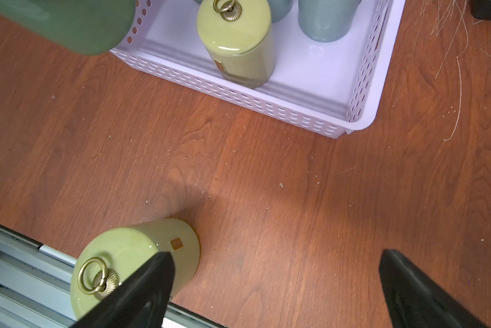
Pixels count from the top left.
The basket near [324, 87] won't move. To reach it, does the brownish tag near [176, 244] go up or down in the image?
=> up
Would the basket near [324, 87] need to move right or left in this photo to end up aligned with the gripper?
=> left
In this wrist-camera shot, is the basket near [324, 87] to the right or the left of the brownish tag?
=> right
